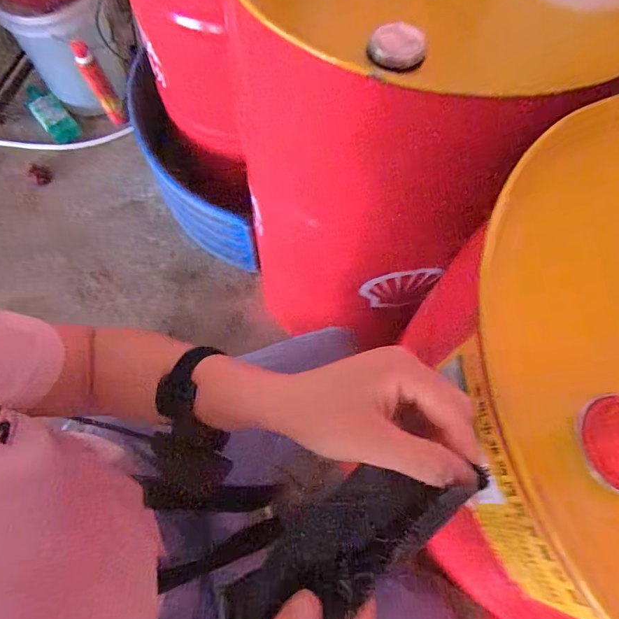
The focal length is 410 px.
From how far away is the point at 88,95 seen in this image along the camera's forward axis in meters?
1.486

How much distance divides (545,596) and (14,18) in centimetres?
184.7

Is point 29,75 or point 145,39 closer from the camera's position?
point 145,39

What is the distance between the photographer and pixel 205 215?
1.130 metres

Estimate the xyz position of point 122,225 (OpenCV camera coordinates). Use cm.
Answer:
(-64.6, -29.0, 142.7)

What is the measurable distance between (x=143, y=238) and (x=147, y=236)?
1.3 centimetres

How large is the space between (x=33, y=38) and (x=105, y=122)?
0.299 meters

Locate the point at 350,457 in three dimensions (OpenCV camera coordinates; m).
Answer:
(0.023, 0.084, 0.232)

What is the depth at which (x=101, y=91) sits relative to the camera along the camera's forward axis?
4.783 feet

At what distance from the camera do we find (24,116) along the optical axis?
1.482m

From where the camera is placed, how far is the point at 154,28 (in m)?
0.986

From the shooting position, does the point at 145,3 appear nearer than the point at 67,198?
Yes

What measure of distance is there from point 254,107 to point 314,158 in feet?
0.737

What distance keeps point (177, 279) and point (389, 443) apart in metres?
1.293

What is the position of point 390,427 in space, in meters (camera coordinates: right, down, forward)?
(0.045, 0.066, 0.228)

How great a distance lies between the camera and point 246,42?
0.935m

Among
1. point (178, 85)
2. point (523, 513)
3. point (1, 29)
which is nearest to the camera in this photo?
point (523, 513)

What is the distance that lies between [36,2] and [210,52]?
721 mm

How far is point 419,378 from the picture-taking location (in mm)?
232

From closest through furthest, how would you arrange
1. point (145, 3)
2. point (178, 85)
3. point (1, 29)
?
point (145, 3)
point (178, 85)
point (1, 29)

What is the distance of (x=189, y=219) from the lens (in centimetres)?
118.8

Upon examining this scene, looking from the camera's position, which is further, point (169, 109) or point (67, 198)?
point (67, 198)

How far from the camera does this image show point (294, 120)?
1136mm
